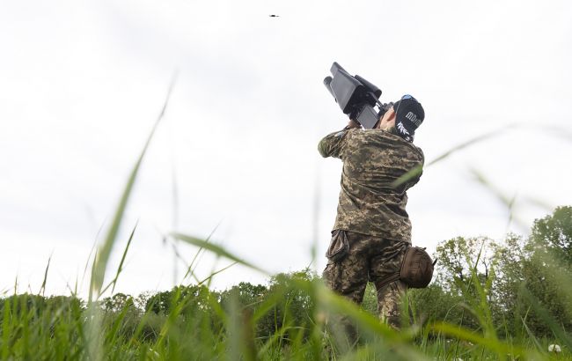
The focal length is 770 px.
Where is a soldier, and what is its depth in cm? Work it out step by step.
Location: (374, 206)
Opposite edges: (355, 340), (404, 95)
Size in pixels = sqrt((404 - 355)**2 + (340 - 95)**2) = 250 px
Actual size ~ 148.7 cm
Distance = focal length * actual size / size in pixels = 770 * 148.7 / 250 = 458.0 cm
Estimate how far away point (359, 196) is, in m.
4.59
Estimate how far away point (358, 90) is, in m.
5.38
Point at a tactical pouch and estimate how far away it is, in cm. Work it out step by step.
Location: (413, 269)
Opposite edges: (377, 287), (436, 260)
Size in pixels = sqrt((436 - 377)**2 + (287 - 260)**2) = 65 px
Actual size ~ 35.9 cm
Distance = focal length * actual size / size in pixels = 770 * 35.9 / 65 = 425.3 cm
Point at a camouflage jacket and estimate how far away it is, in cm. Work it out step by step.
Location: (373, 180)
Opposite edges: (362, 129), (386, 238)
Size in pixels = sqrt((386 - 362)**2 + (238 - 129)**2) = 112 px
Actual size ~ 66.9 cm
Distance = focal length * actual size / size in pixels = 770 * 66.9 / 112 = 459.9 cm
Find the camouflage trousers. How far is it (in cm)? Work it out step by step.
Location: (370, 269)
Opposite edges: (346, 232), (399, 327)
Size in pixels = sqrt((399 - 346)**2 + (327 - 232)**2) = 109 px
Actual size ~ 63.7 cm
Distance = focal length * actual size / size in pixels = 770 * 63.7 / 109 = 450.0 cm
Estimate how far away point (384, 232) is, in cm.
446.5
